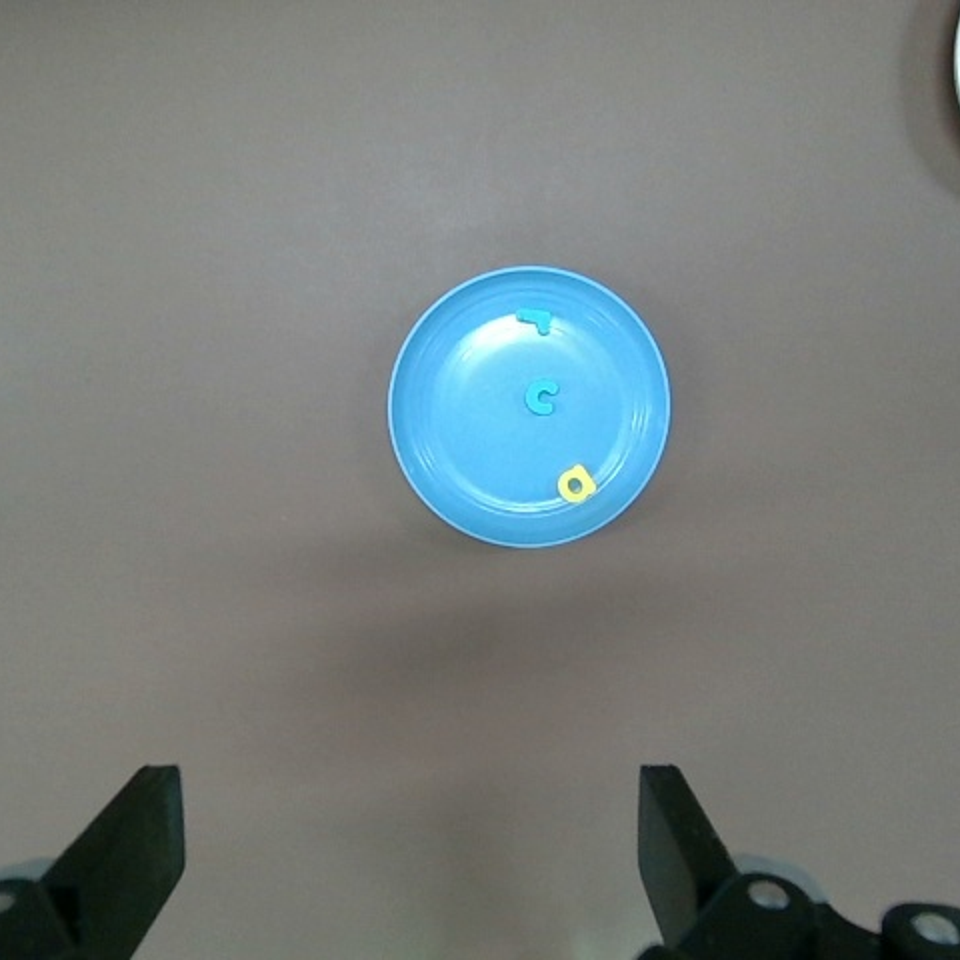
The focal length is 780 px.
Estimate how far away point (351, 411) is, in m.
0.571
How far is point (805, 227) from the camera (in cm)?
54.3
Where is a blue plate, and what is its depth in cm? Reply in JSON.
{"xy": [529, 389], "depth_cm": 55.9}
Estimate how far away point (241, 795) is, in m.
0.627
